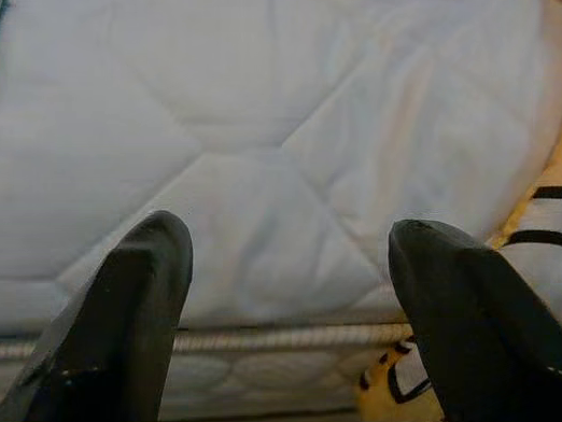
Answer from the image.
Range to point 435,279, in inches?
3.3 in.
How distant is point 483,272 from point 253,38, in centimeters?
18.3 cm.
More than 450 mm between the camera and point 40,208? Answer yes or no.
No.
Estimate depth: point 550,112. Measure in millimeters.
232 mm.
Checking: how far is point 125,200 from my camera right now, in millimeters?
192 mm.
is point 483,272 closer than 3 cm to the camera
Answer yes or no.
No.
